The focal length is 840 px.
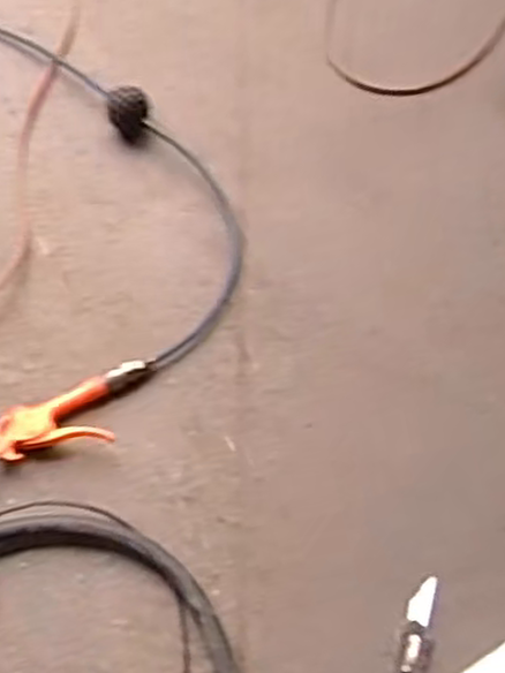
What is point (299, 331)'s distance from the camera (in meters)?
0.978

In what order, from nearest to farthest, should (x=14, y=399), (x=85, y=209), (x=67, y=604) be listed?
(x=67, y=604)
(x=14, y=399)
(x=85, y=209)

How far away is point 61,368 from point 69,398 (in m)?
0.064

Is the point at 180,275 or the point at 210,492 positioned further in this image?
the point at 180,275

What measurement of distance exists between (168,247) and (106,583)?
0.407m

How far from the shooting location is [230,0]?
127.0 cm

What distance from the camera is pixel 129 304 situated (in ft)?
3.295

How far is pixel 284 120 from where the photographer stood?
111.5 centimetres

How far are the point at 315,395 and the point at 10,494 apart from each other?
0.346 metres

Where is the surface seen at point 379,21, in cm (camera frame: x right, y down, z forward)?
(19.5, -48.4, 130.6)

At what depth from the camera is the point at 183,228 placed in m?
1.041

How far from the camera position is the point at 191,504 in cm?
89.7

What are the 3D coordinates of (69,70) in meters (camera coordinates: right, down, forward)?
(-0.260, -0.378, 1.190)

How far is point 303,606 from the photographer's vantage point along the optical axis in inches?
33.82

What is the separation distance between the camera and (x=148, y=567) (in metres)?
0.850

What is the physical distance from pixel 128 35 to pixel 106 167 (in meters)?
0.264

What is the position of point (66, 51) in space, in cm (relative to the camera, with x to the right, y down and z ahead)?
(-27.2, -41.6, 122.2)

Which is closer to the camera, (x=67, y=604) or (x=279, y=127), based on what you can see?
(x=67, y=604)

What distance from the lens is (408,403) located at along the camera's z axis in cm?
95.6

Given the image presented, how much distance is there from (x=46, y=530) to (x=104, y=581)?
3.09 inches

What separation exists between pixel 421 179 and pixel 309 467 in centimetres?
42.8

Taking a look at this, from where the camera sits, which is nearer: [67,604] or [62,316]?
[67,604]

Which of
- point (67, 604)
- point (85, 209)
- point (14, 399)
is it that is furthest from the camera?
point (85, 209)
